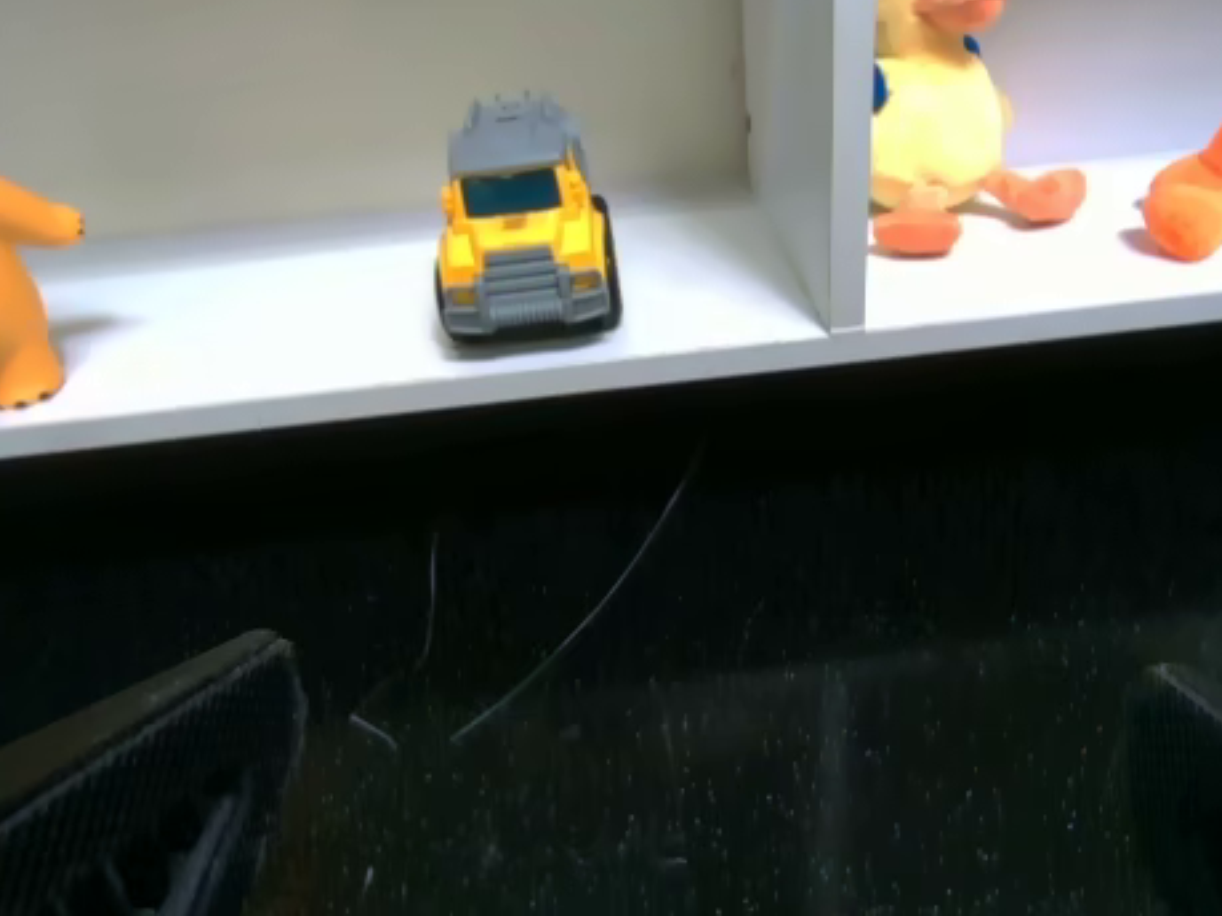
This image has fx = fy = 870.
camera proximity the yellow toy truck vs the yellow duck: The yellow toy truck
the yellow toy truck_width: 0.05 m
